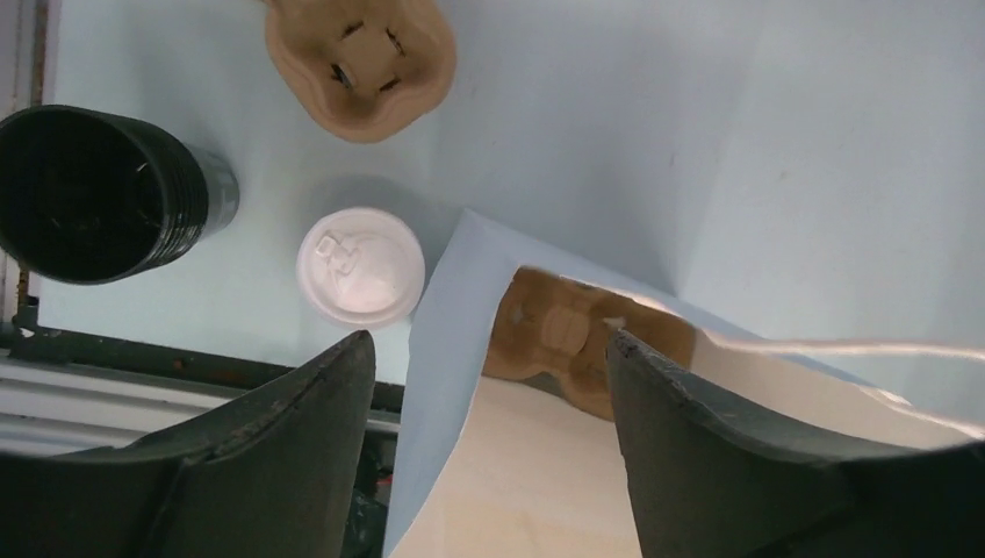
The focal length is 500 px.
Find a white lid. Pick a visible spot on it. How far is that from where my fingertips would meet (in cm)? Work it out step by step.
Where the fingertips would meet: pixel (489, 340), depth ≈ 14.9 cm
White lid: pixel (360, 256), depth ≈ 37.9 cm
Forward = object depth - fingertip depth = 37.9 - 14.9 = 23.0 cm
Right of the fingertips ≈ -10.1 cm
Down from the fingertips ≈ -3.6 cm
Distance = sqrt(forward^2 + right^2 + down^2) = sqrt(23.0^2 + (-10.1)^2 + (-3.6)^2) = 25.4 cm
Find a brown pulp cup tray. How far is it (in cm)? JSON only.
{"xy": [360, 51], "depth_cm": 35.2}
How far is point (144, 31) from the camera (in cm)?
35.9
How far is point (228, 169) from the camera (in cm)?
38.3
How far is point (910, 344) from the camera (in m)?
0.491
